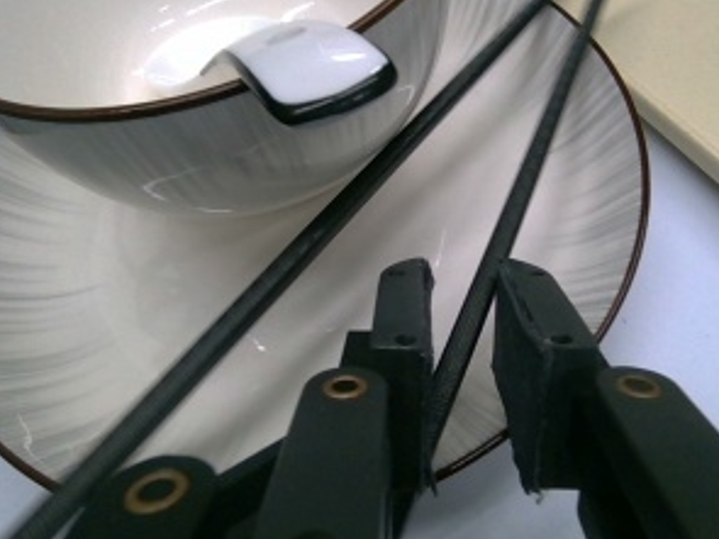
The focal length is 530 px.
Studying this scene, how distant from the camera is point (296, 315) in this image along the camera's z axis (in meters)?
0.144

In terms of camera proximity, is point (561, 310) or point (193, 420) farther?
point (193, 420)

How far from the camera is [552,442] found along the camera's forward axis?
69 millimetres

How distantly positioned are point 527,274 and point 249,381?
0.078 meters

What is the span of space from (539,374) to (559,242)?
0.074m

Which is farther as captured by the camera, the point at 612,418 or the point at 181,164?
the point at 181,164

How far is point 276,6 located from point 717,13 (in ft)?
0.505

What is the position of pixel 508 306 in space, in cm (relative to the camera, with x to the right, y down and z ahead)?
(2.4, 0.6, 8.3)

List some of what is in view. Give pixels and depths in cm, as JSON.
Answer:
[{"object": "plate", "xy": [47, 335], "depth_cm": 14.3}]

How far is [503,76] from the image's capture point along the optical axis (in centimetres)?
16.4

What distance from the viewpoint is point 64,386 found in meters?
0.132

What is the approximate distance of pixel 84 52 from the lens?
0.146 metres

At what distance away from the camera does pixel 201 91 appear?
0.293 feet

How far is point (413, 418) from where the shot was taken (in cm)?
7.3

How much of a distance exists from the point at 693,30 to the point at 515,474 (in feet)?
0.540

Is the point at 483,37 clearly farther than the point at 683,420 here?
Yes

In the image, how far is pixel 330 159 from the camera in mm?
114

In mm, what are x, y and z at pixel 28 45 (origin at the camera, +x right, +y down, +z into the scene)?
(-80, -54, 135)
